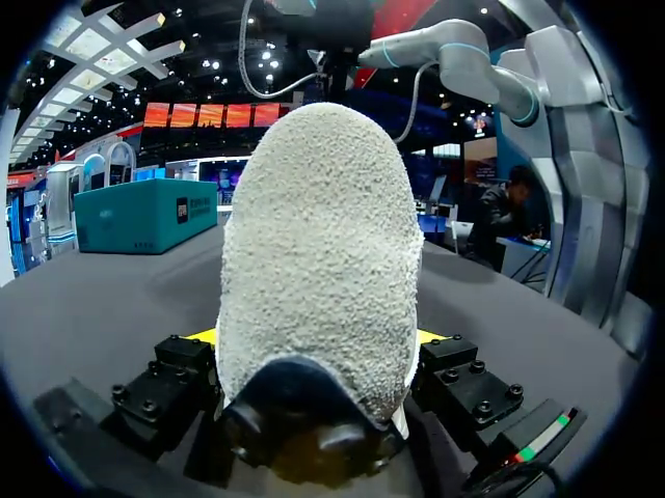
What's the range from the camera to the surface at [441, 274] in feet?
1.0 feet
Determine the distance from the surface at [441, 274] to the surface at [245, 147]. Report lengths in feet.
19.2 feet
Report the depth value at the surface at [184, 168]. Report lengths in feet.
15.1 feet
Tell me which of the surface at [220, 73] and the surface at [245, 147] is more distant from the lens.
the surface at [245, 147]
Estimate depth: the surface at [212, 144]. Report lengths in feet.
15.4 feet
What is the distance between the camera and the surface at [289, 76] in feet?
13.5 feet
Tell me how far into the scene the surface at [187, 281] sits, measured from the camera. Report lengths in feet.
0.8 feet
Work out how far the surface at [184, 168] is from the surface at [212, 144]. Report lengths in feet.
3.2 feet
